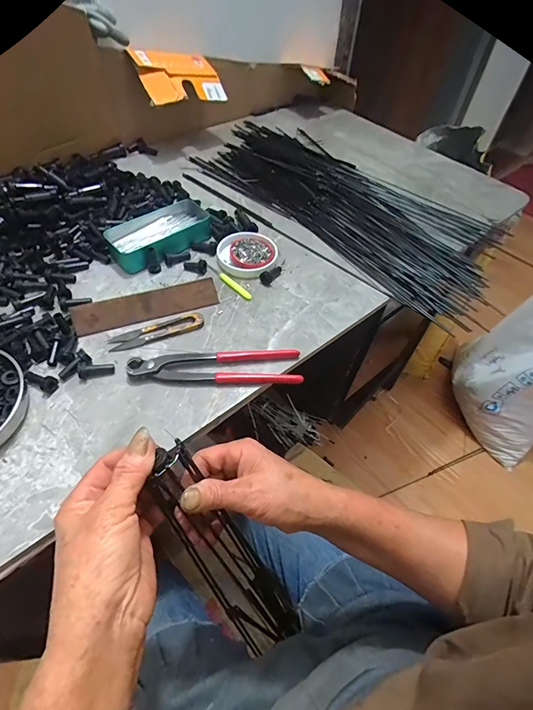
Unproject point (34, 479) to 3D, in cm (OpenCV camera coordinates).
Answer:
(-22.3, 12.0, 35.5)

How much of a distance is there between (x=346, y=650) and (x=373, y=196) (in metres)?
0.69

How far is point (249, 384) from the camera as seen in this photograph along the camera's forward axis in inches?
16.87

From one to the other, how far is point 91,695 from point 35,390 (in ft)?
1.02

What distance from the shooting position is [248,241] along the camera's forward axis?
575mm

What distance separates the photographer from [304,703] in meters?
0.36

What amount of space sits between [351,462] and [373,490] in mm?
109

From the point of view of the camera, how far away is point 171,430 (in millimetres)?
392

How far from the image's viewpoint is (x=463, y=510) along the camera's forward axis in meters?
1.19

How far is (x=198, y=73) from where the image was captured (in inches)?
29.42

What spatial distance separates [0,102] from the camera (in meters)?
0.83

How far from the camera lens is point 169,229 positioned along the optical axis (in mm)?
584

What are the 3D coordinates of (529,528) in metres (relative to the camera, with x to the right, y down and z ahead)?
(0.854, 0.565, 1.199)

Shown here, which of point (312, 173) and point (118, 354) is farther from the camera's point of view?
point (312, 173)

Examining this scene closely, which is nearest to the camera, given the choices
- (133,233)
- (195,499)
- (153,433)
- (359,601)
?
(195,499)

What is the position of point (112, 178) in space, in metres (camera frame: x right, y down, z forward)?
(-0.279, -0.322, 0.670)

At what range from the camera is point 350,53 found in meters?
1.06

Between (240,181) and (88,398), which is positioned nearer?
(88,398)

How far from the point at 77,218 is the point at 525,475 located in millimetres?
1521

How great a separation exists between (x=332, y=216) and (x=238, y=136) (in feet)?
1.00

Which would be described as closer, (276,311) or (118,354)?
(118,354)

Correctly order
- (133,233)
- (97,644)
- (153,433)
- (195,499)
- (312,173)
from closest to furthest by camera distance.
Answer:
(97,644) → (195,499) → (153,433) → (133,233) → (312,173)

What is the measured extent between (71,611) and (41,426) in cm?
23.9
